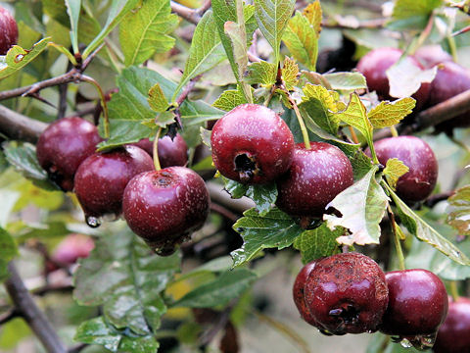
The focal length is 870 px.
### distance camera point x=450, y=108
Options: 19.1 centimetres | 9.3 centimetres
19.1 centimetres

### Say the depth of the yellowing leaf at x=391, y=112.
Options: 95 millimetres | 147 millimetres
147 millimetres

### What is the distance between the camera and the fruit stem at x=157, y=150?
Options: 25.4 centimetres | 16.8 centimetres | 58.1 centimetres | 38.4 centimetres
16.8 centimetres

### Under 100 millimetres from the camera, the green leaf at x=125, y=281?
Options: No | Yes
No

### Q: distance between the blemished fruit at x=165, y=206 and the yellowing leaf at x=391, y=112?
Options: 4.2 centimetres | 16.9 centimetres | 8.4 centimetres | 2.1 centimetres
4.2 centimetres

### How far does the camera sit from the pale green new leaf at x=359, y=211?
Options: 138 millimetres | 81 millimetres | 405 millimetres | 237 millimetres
138 millimetres

